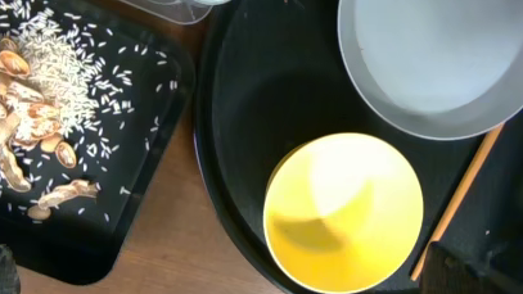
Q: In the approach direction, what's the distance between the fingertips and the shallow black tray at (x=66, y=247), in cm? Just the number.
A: 17.6
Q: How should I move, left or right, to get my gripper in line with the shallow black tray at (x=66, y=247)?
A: left
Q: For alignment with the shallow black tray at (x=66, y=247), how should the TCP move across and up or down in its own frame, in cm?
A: left: 12.3, down: 16.0
